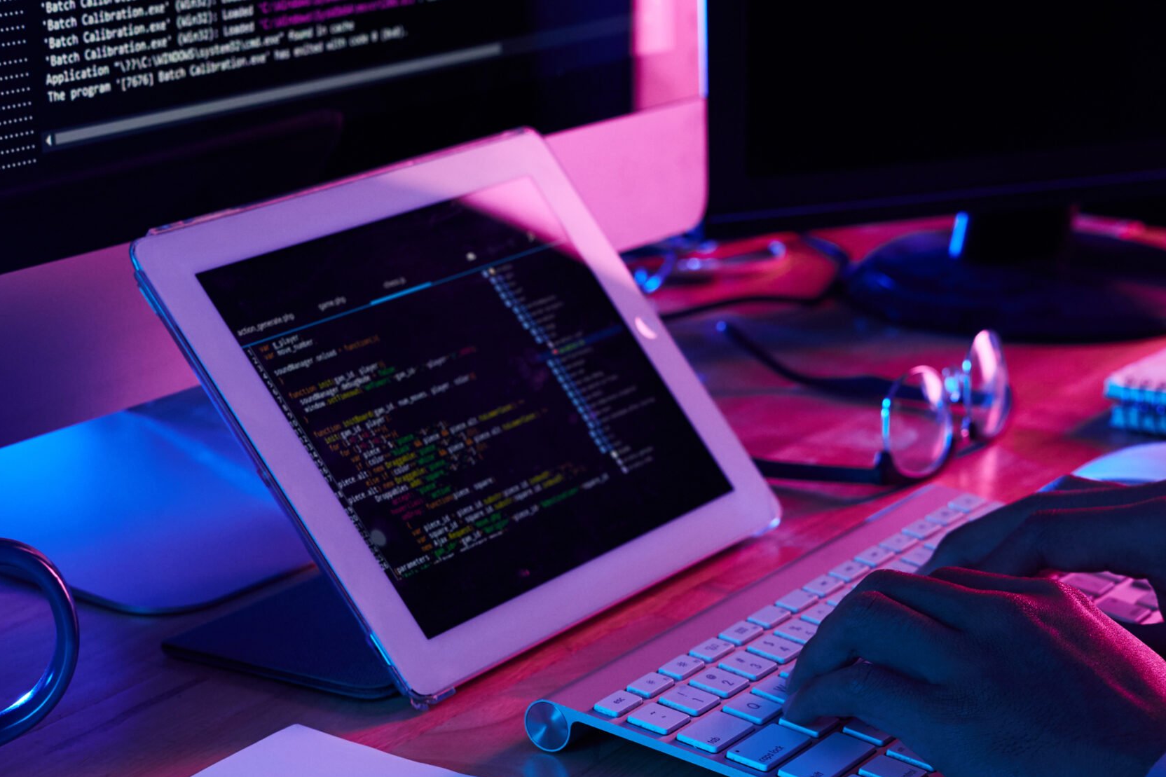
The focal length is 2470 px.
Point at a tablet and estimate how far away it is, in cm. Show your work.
Position in the image: (455, 401)
Endpoints: (207, 218), (670, 573)
Span in the image = sqrt((670 - 207)**2 + (573 - 218)**2) = 583 px
Physical span ~ 20.9 cm
Depth = focal length * physical span / span in the image = 2470 * 20.9 / 583 = 88.5 cm
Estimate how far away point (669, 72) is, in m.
1.097
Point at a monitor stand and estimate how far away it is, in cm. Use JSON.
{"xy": [130, 509], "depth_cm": 96.8}
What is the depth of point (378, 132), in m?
0.964
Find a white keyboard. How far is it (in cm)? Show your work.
Position in the image: (753, 668)
Endpoints: (549, 749), (1146, 582)
Span in the image = sqrt((1146 - 549)**2 + (749 - 582)**2) = 620 px
Physical span ~ 20.6 cm
Depth = focal length * physical span / span in the image = 2470 * 20.6 / 620 = 82.1 cm
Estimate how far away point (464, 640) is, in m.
0.856
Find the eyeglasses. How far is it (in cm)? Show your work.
Position in the image: (905, 410)
Endpoints: (758, 460), (1010, 406)
Span in the image = sqrt((1010 - 758)**2 + (460 - 406)**2) = 258 px
Physical span ~ 11.1 cm
Depth = focal length * physical span / span in the image = 2470 * 11.1 / 258 = 106.3 cm
